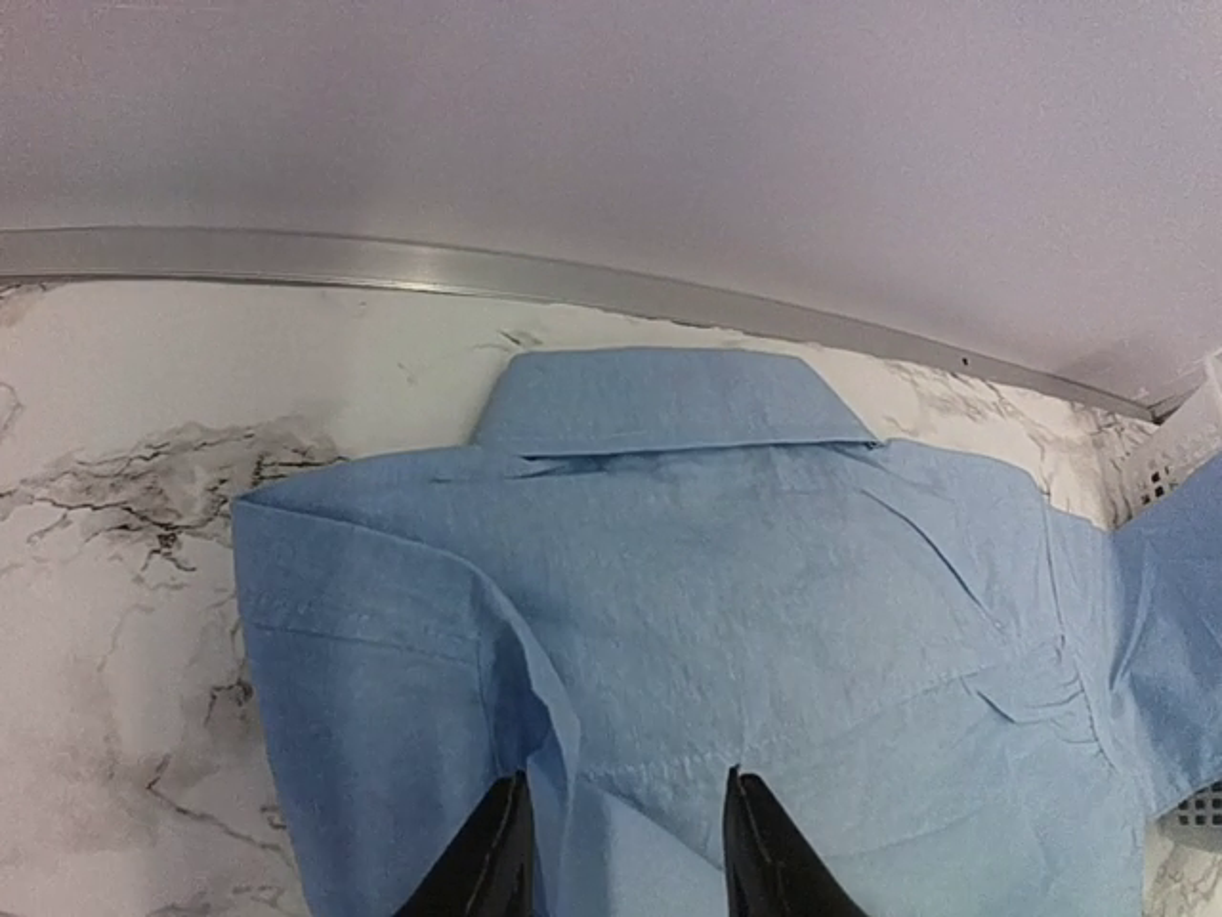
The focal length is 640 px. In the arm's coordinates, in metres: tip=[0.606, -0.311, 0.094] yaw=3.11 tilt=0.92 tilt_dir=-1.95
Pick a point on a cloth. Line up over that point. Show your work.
Cloth: at (673, 574)
Going straight down, the gripper lands at: (508, 775)
Gap right in the picture ≈ 0.040 m
Gap up in the picture ≈ 0.057 m
Picture right, in the arm's axes = (cos(yaw), sin(yaw)) = (cos(3.11), sin(3.11)) = (-1.000, 0.032)
Picture up, in the arm's axes = (-sin(yaw), cos(yaw)) = (-0.032, -1.000)
Move = gap right × picture right + gap up × picture up = 0.040 × (-1.000, 0.032) + 0.057 × (-0.032, -1.000) = (-0.042, -0.056) m
New position = tip + move = (0.606, -0.311) + (-0.042, -0.056) = (0.564, -0.367) m
Distance to move = √((-0.042)² + (-0.056)²) = 0.070 m
Lined up before moving (within 0.02 m)? 0.070 ≥ 0.02, so no
